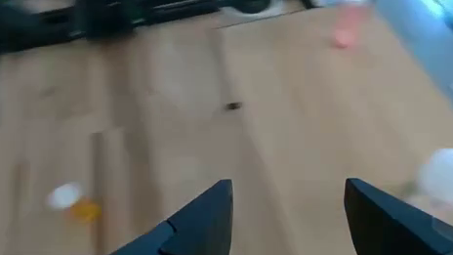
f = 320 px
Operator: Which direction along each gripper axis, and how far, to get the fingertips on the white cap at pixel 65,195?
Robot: left by 0.231 m, down by 0.125 m, forward by 0.204 m
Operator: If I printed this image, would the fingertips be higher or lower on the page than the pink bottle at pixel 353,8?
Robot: lower
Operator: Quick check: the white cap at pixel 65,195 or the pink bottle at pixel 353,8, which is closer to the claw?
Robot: pink bottle
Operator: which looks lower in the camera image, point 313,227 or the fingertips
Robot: point 313,227
